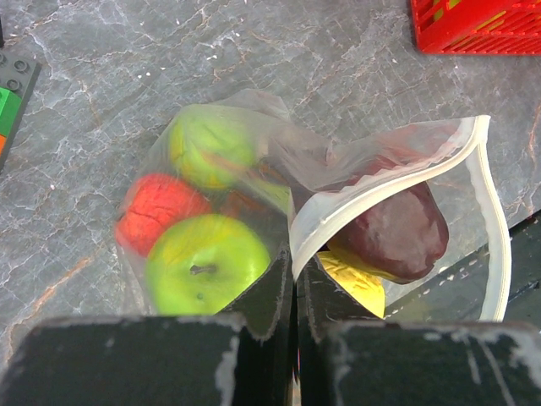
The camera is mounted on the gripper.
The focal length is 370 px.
[INFO] the point at x=243, y=79 depth (from camera): 34.1 cm
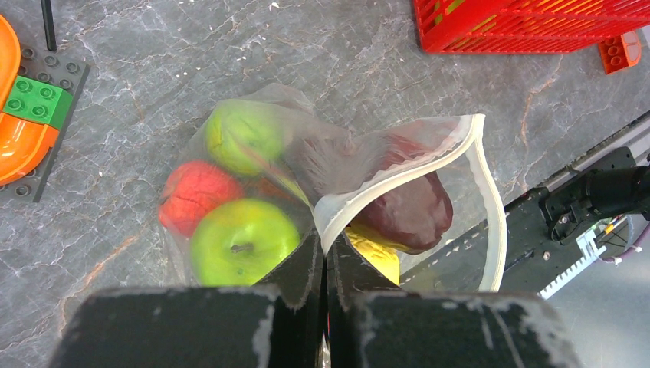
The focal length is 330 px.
[INFO] the point at x=362, y=114 depth (from camera): 37.7 cm
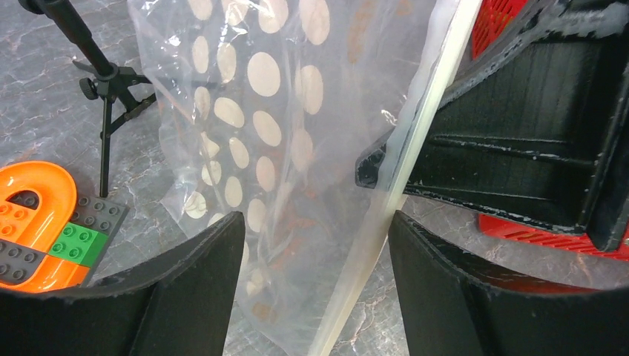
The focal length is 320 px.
[INFO] the point at x=466, y=182 depth (from camera): 12.1 cm
